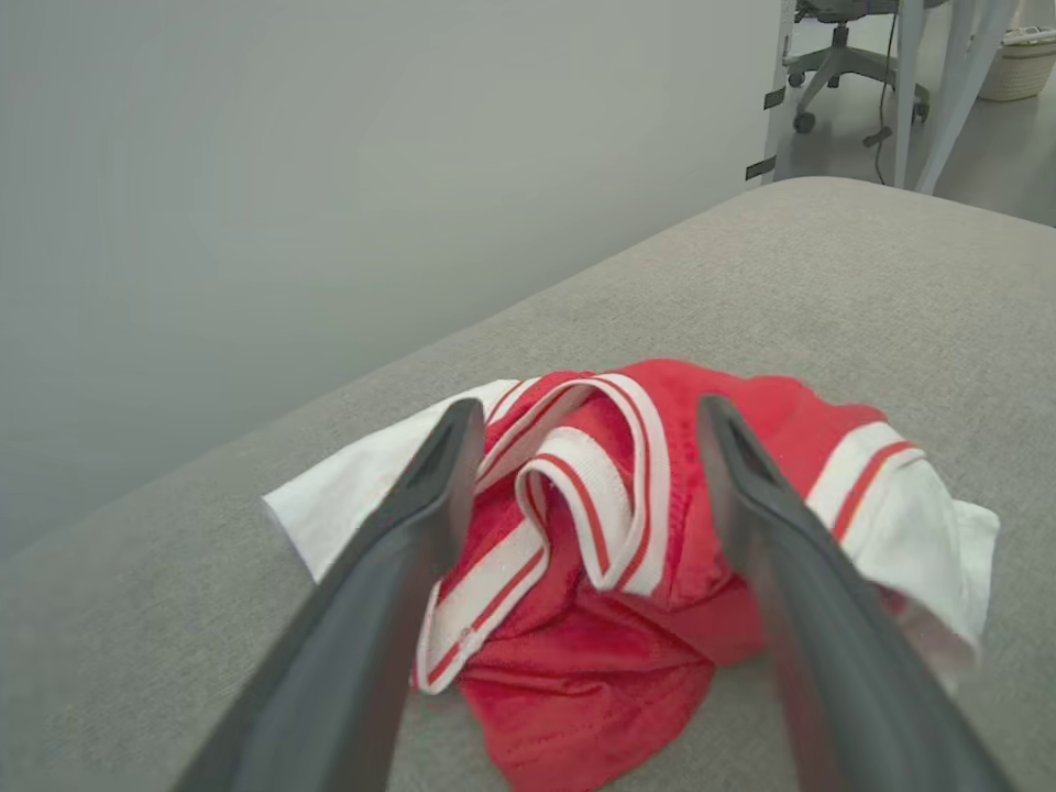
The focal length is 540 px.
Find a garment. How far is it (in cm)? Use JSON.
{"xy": [582, 661], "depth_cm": 16.6}
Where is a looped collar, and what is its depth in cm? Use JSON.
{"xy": [582, 485], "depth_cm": 15.1}
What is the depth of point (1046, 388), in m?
0.29
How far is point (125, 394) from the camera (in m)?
0.43
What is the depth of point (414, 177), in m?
0.47
